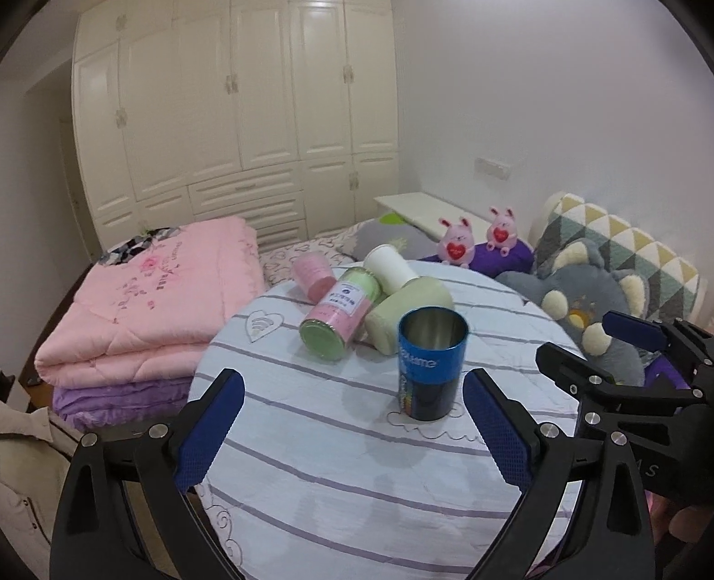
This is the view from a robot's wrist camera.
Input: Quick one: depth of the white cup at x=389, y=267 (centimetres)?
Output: Roughly 42.8 centimetres.
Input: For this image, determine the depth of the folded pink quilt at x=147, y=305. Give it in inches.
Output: I'd say 28.0 inches.
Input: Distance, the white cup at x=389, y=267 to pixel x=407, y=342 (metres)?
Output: Best guess: 0.212 metres.
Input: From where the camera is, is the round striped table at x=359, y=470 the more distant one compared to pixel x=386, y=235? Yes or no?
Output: No
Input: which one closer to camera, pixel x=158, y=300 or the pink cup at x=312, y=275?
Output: The pink cup at x=312, y=275 is nearer.
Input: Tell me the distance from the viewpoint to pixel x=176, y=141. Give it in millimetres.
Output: Estimated at 1348 millimetres.
